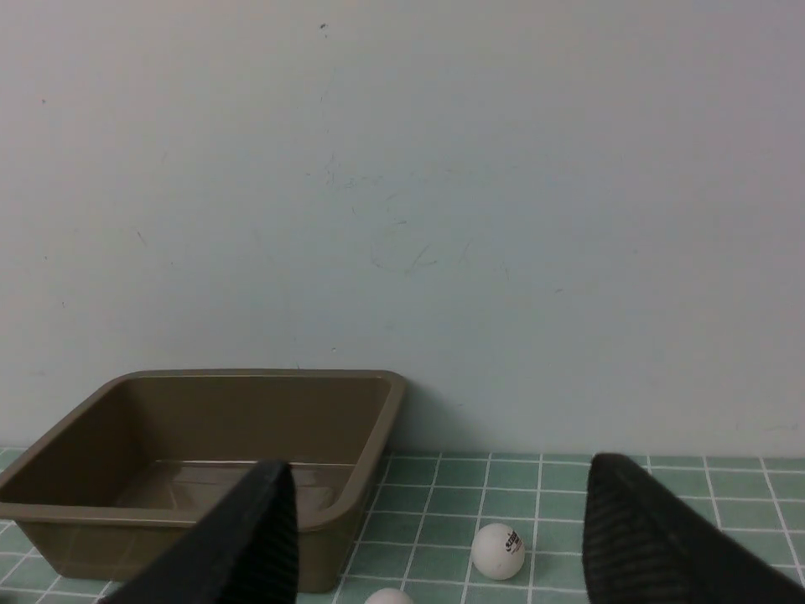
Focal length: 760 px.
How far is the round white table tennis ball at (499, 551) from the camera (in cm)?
54.9
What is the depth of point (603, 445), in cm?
70.7
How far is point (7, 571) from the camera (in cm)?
63.4
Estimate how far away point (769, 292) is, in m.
0.621
